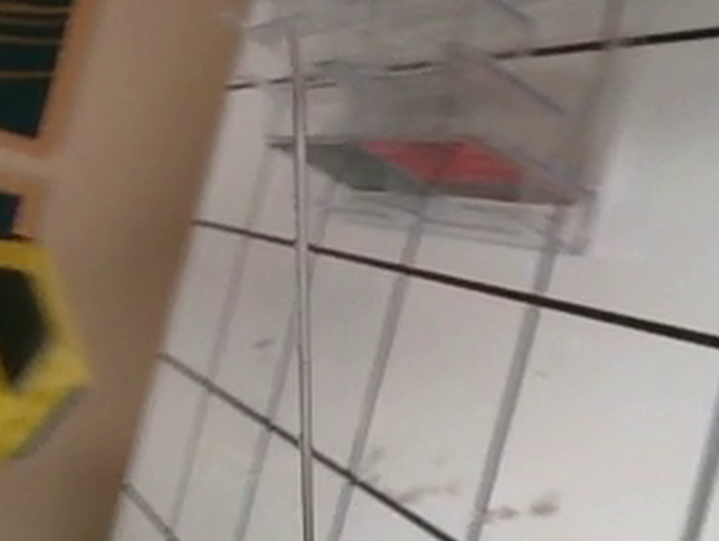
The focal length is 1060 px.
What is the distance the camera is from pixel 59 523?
2.691 feet

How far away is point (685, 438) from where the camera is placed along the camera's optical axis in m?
0.33

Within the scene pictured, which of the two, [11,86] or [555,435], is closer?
[555,435]

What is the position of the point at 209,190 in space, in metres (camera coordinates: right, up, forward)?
(-0.108, 0.057, 0.750)

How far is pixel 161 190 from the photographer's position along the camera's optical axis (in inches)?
32.16

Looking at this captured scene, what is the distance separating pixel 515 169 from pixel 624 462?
0.365 feet

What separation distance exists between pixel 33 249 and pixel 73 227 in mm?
600

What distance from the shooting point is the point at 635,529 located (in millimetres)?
338

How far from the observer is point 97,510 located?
0.83m

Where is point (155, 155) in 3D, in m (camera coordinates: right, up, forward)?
(-0.159, 0.089, 0.813)

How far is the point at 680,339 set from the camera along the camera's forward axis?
340mm

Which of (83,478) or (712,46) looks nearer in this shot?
(712,46)

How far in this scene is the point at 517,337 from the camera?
0.41 metres

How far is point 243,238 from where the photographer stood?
0.68 m

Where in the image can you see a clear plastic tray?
(464, 110)

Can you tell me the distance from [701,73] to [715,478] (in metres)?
0.13

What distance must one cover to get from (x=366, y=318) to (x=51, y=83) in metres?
0.39

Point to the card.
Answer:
[302,401]

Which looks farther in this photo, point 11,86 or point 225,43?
point 225,43
